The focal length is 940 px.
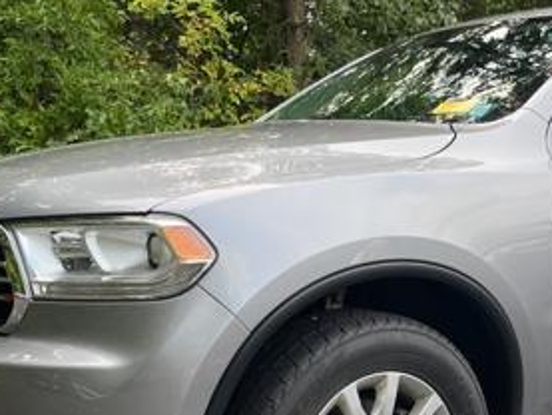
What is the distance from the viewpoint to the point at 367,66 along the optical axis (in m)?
3.82

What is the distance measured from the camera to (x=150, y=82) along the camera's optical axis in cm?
709

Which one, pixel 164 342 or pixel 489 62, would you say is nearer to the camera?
pixel 164 342

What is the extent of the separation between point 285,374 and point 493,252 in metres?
0.69

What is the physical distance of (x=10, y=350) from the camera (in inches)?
87.5

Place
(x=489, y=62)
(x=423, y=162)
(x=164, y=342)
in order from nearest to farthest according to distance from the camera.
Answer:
(x=164, y=342), (x=423, y=162), (x=489, y=62)

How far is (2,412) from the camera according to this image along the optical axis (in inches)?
86.4

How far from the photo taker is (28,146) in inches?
268

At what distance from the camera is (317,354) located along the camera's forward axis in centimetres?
226

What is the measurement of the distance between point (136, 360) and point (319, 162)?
71 centimetres

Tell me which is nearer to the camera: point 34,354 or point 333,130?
point 34,354

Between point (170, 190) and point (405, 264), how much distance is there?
62cm

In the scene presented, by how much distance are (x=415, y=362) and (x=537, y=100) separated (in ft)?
3.09

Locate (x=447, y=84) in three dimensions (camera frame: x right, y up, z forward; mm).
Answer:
(581, 417, 3188)

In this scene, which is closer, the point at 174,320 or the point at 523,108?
the point at 174,320

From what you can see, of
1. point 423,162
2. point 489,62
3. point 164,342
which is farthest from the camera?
point 489,62

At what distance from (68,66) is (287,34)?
271cm

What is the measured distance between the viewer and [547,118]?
2.77 meters

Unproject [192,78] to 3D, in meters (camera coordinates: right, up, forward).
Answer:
(-0.63, 0.99, 7.58)

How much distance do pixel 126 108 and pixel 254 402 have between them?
15.7 ft

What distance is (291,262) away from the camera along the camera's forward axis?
7.30 feet

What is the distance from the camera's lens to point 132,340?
2098 mm

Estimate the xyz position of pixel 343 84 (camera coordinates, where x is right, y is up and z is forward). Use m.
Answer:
(0.27, 0.48, 3.76)
